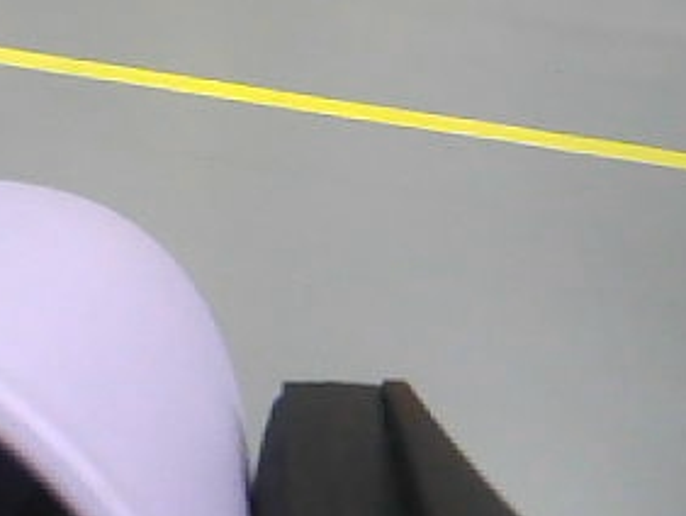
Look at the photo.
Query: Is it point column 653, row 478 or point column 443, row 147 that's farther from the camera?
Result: point column 443, row 147
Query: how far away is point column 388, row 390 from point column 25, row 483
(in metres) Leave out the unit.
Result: 0.08
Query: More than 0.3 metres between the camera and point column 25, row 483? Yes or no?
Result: no
